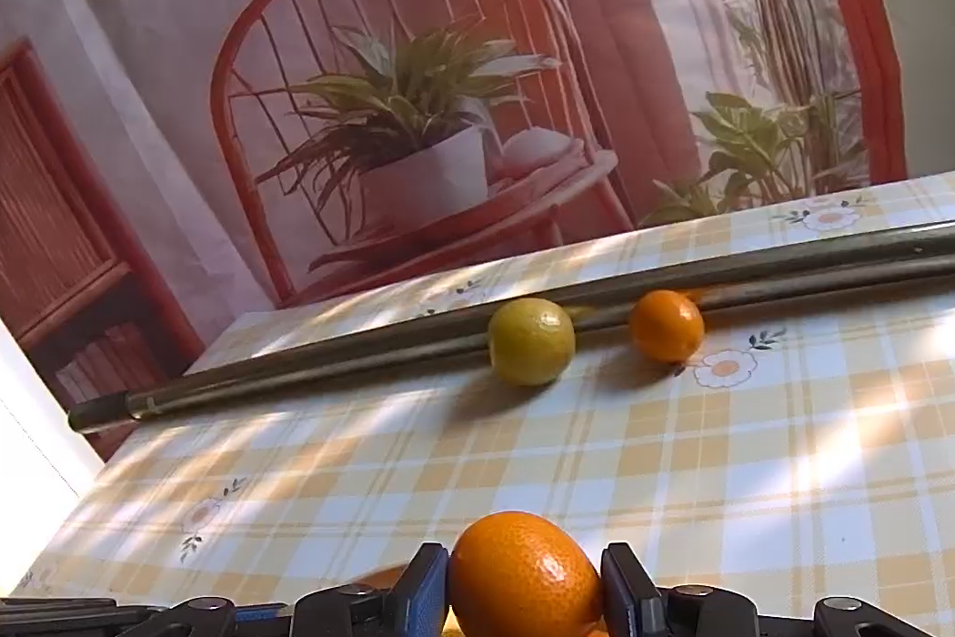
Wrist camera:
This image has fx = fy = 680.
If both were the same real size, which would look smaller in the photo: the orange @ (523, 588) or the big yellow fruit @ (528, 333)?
the big yellow fruit
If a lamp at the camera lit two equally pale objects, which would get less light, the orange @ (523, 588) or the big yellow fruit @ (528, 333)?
the big yellow fruit
